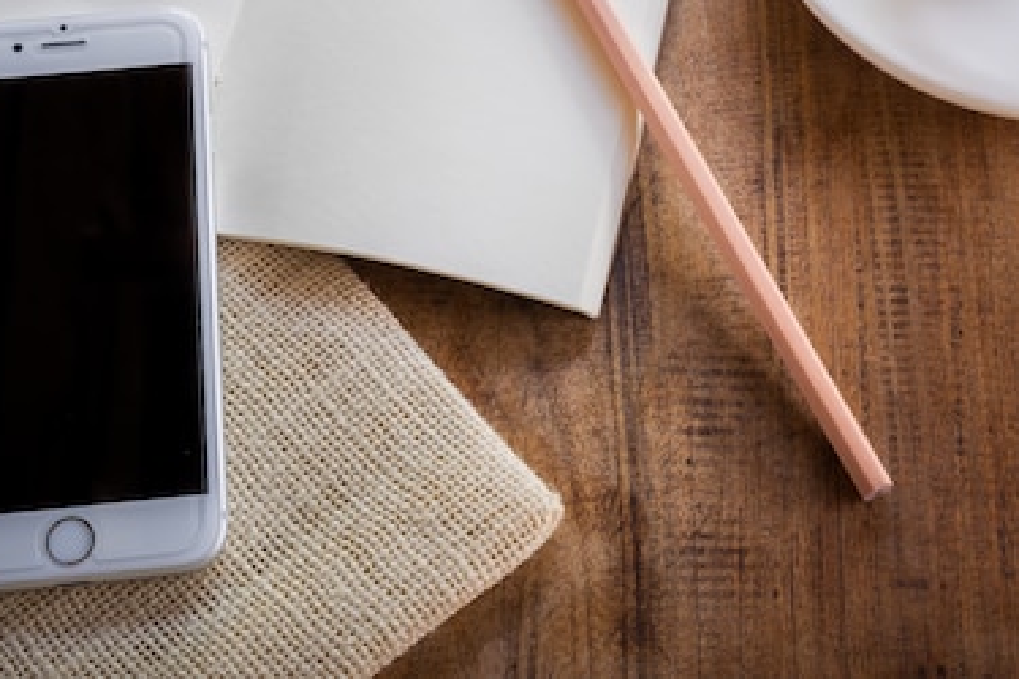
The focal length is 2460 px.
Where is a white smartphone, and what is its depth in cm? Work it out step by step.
Location: (66, 305)
Opposite edges: (61, 582), (72, 17)
Size in pixels = √((72 - 61)² + (582 - 17)²) = 565 px
Physical size ≈ 13.5 cm
Distance from the camera = focal length · physical size / size in pixels = 2460 · 13.5 / 565 = 58.8 cm
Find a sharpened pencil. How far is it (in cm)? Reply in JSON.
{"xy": [713, 205], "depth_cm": 59.4}
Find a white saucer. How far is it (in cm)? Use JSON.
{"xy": [982, 1], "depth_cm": 60.1}
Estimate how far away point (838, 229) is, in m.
0.610
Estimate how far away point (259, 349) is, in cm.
59.2
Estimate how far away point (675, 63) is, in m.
0.624
